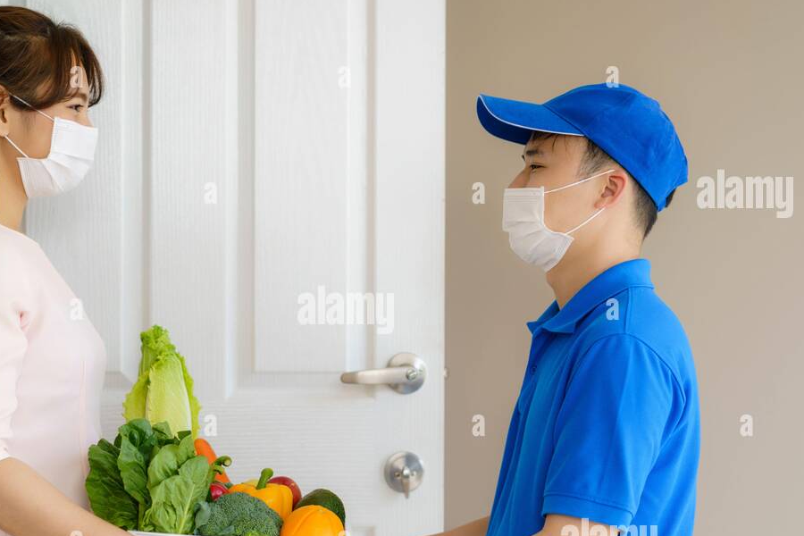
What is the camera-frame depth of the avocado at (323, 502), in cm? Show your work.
Opposite edges: (297, 502), (346, 519)
True span across the line of sight ≈ 7.1 cm
Apparent span = √((346 − 297)² + (519 − 502)²) = 52 px
Focal length ≈ 980 px
Depth = focal length × true span / apparent span = 980 × 7.1 / 52 = 133.8 cm
